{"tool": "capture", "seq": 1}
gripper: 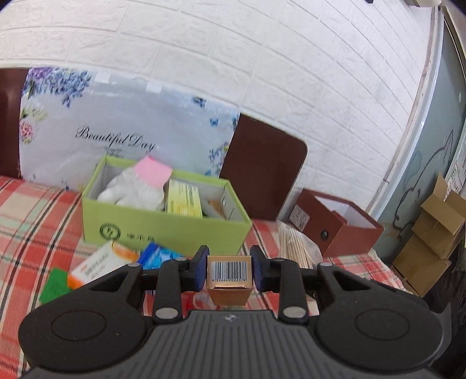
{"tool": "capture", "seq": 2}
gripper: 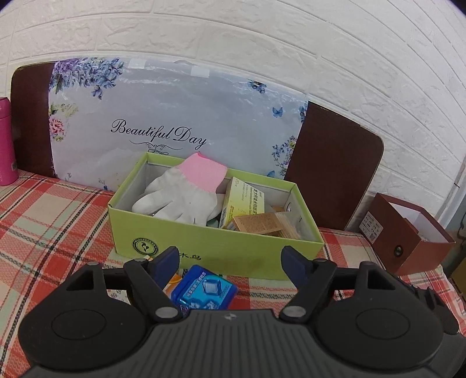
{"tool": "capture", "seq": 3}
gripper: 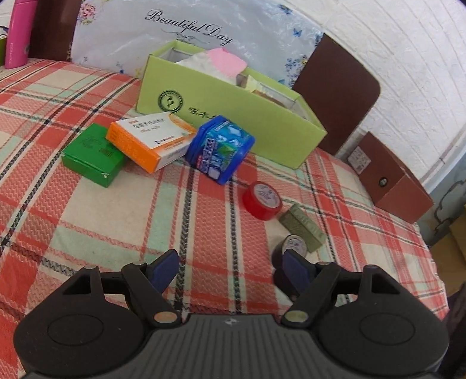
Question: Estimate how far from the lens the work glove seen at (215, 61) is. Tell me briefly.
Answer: Approximately 0.335 m.

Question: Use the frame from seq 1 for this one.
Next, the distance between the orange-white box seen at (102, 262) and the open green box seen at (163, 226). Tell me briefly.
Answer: About 0.109 m apart.

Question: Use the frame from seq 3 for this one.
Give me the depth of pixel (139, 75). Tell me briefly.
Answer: Roughly 0.383 m from the viewpoint.

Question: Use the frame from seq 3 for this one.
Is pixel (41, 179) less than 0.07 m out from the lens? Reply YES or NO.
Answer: NO

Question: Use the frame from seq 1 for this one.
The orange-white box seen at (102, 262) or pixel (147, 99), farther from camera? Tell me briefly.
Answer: I think pixel (147, 99).

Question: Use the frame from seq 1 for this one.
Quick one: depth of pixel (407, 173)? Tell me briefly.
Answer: I'd estimate 0.760 m.

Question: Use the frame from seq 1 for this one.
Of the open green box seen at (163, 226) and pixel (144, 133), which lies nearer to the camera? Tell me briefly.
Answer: The open green box seen at (163, 226), by the look of it.

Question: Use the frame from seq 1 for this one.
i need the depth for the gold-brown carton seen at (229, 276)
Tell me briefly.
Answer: I'd estimate 0.128 m.

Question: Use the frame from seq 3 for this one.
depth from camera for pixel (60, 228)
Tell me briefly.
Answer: Its depth is about 0.138 m.

